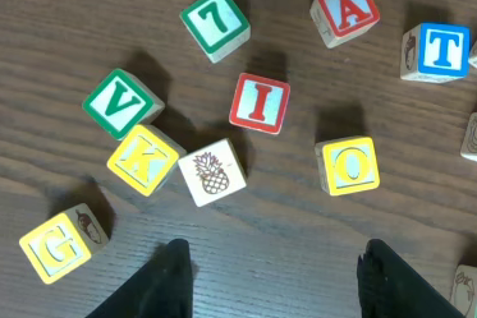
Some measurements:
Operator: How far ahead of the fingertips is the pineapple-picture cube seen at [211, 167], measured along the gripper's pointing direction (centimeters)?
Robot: 12.6 cm
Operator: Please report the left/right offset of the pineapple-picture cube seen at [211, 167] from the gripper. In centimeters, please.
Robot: 3.4 cm left
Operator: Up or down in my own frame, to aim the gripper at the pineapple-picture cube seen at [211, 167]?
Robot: down
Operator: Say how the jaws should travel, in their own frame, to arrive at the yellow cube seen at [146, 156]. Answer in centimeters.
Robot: 7.0 cm left, 5.0 cm down and 12.7 cm forward
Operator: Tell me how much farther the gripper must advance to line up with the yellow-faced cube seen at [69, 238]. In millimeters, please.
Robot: 104 mm
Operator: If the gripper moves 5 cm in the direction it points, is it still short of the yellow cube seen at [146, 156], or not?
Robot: yes
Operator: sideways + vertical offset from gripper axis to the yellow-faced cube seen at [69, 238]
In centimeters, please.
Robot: 11.2 cm left and 8.9 cm down
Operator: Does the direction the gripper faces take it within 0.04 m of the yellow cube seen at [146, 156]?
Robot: no
